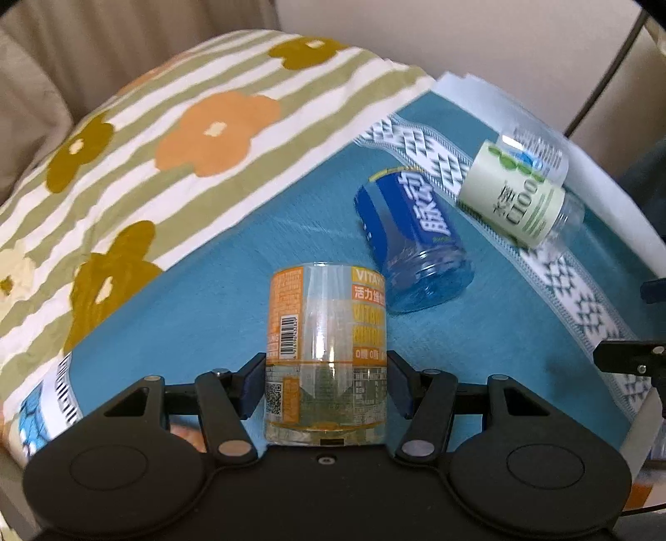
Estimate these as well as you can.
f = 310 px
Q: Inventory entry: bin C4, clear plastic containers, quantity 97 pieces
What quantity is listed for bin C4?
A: The quantity listed for bin C4 is 97 pieces.
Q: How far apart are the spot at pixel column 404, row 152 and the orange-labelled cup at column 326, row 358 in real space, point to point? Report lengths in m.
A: 0.247 m
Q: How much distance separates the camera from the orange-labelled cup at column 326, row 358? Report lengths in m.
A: 0.120 m
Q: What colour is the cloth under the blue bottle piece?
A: Blue
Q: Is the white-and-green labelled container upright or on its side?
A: on its side
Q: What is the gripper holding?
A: a clear orange-labelled container
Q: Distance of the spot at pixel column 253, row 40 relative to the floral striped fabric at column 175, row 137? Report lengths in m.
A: 0.522 m
